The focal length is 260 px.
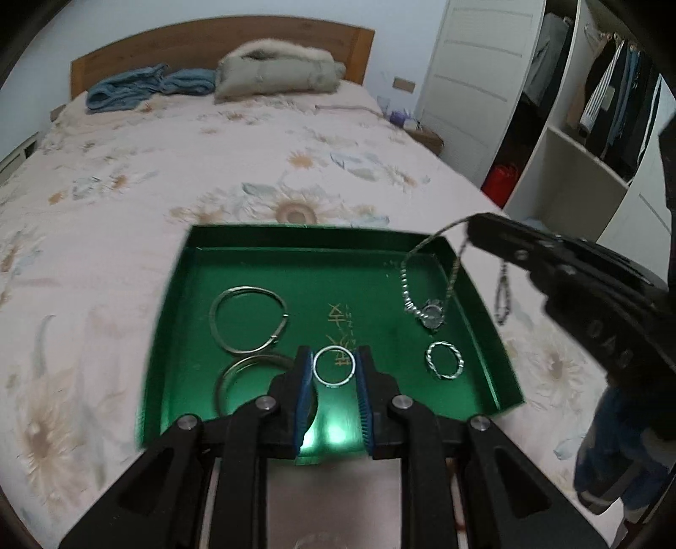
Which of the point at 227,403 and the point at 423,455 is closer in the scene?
the point at 423,455

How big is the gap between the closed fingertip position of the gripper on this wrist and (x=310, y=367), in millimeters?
26

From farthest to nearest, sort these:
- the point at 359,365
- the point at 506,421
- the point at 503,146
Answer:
the point at 503,146
the point at 506,421
the point at 359,365

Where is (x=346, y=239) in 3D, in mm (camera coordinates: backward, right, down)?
(-285, 13, -50)

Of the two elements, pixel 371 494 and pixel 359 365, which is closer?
pixel 359 365

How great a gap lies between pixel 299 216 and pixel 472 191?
0.455m

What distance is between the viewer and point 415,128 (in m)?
1.277

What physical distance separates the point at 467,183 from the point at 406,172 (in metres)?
0.194

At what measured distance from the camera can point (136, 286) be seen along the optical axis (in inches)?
8.06

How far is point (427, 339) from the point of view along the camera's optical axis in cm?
23.5

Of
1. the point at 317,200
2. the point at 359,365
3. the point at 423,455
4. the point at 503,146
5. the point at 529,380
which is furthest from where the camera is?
the point at 503,146

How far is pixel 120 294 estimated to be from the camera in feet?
0.637

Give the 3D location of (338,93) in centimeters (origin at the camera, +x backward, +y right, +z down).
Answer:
(-91.8, 1.8, -83.8)

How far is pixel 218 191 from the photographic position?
33.3cm

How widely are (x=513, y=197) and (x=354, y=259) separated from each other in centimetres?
123.9

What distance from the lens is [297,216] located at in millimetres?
317

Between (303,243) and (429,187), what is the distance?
0.341 metres

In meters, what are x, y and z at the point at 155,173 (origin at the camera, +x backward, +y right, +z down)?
(-0.357, -0.324, -0.201)

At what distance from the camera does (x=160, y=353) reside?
16.1 centimetres

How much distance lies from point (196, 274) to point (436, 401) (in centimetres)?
25.5

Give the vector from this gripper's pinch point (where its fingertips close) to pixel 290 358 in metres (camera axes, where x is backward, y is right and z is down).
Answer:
(-0.060, -0.033, 0.021)

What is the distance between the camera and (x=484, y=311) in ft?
0.764

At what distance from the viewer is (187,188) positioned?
0.333 meters

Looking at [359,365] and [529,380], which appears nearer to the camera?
[359,365]

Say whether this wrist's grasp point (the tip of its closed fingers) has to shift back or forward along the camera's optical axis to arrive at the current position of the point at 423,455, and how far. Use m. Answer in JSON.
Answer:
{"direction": "back", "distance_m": 0.076}

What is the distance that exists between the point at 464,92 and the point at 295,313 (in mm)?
1624

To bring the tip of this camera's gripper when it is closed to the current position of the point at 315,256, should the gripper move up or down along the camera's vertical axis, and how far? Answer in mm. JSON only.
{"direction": "up", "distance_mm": 65}
